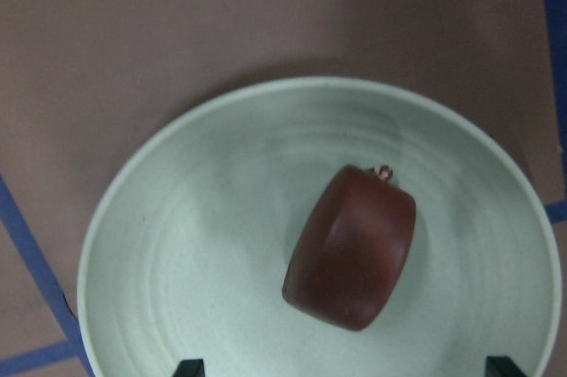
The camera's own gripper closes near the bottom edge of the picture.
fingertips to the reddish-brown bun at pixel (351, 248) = 4.2 cm
